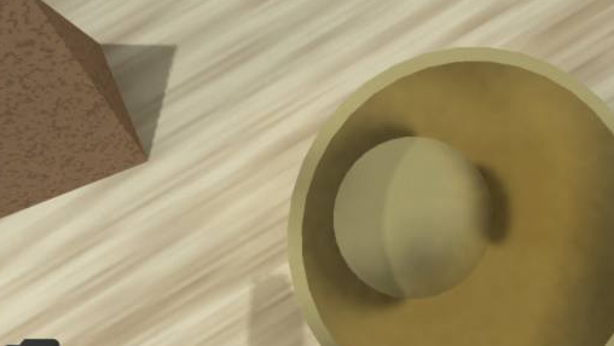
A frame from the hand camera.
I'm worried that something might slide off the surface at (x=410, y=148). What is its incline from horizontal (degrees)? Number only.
0
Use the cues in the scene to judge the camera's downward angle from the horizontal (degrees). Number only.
88
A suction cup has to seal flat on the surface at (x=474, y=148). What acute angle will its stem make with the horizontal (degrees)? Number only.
9
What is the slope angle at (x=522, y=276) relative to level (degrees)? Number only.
81
